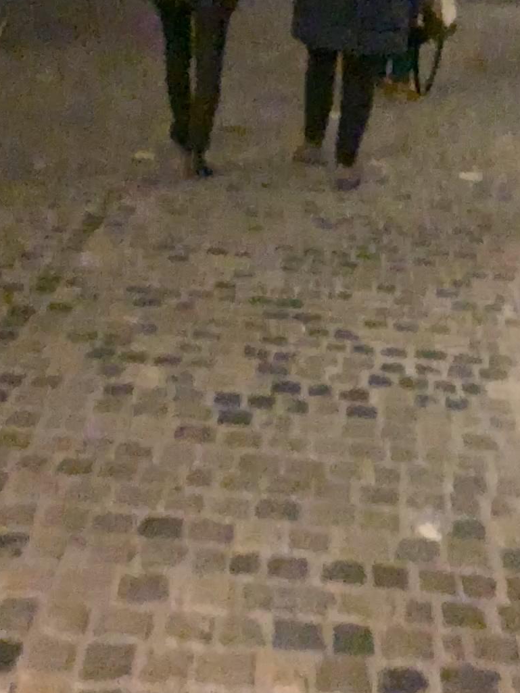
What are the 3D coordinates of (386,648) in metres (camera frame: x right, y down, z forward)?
(0.22, 0.54, 1.92)

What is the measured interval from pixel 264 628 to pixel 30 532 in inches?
22.1

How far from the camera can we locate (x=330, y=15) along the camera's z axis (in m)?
4.49

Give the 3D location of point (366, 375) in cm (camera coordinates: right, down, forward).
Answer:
(30, 8, 302)

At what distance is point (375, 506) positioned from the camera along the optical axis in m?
2.37

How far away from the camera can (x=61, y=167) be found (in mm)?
4906

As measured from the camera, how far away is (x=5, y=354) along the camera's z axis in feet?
10.00

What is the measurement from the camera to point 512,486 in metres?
2.48

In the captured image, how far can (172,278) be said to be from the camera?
145 inches

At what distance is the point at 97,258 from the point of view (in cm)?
383

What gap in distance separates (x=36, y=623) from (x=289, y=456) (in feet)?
2.65

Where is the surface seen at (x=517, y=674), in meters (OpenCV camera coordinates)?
(0.45, 0.57, 1.86)

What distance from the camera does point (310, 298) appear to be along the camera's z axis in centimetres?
356

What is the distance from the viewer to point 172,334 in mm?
3236
